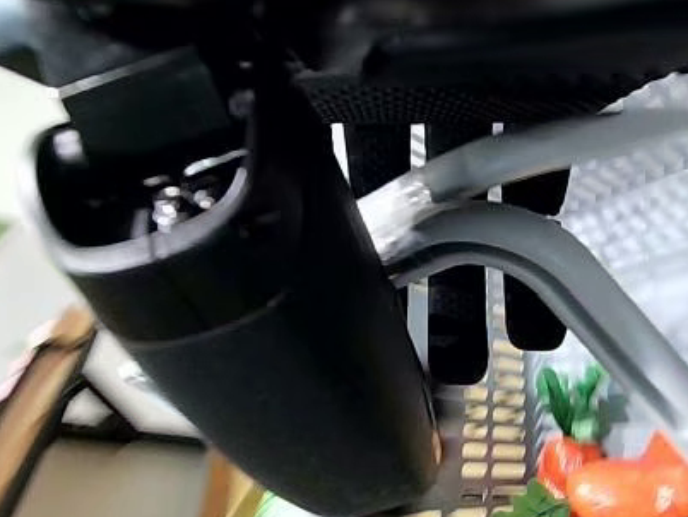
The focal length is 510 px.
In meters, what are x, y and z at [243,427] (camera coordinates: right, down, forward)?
(-0.013, 0.023, 0.071)

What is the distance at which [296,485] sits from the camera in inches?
3.14

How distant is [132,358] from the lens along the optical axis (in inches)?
2.60

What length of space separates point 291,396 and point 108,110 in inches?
1.51

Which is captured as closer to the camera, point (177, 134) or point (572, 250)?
point (177, 134)

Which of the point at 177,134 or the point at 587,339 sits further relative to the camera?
the point at 587,339

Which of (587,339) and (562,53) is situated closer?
(562,53)

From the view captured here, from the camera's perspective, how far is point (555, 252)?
0.304 ft

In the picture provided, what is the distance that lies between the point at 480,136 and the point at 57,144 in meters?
0.06

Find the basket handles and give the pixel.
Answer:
[557,221]

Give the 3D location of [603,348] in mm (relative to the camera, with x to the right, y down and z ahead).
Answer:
(52, 18, 97)

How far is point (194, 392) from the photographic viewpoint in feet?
0.22

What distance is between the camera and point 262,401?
68mm

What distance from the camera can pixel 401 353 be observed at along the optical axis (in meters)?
0.08

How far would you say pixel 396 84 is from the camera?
0.201 feet

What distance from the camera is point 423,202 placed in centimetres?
9.0

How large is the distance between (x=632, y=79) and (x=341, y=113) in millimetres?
38

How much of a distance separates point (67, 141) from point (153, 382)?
3.0 centimetres
